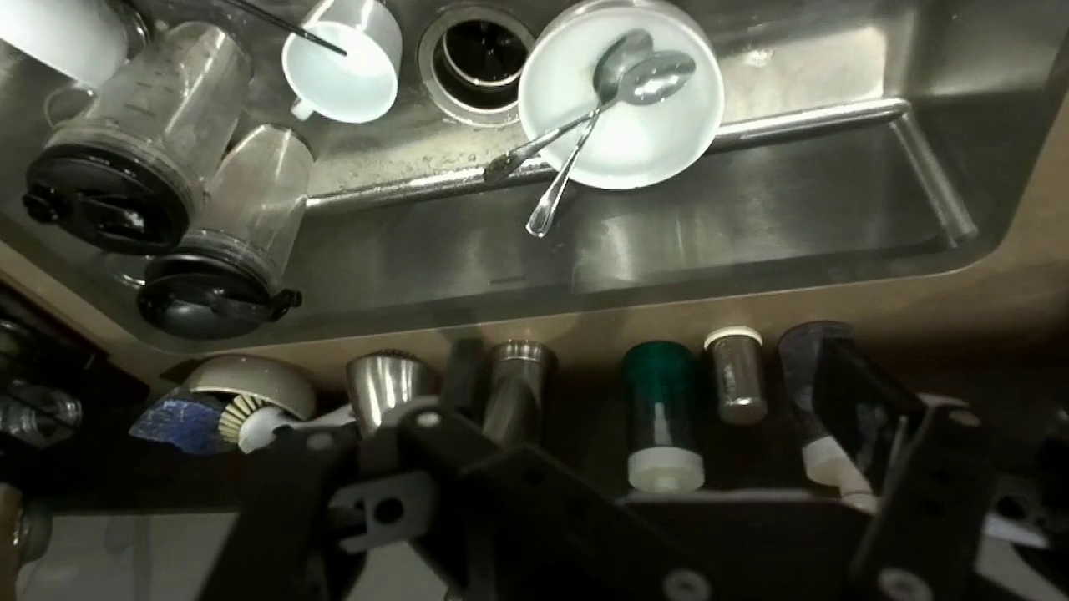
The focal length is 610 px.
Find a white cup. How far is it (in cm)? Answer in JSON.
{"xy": [360, 92], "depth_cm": 47.7}
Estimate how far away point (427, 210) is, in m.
0.620
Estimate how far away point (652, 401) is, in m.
0.514
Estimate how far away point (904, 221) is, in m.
0.472
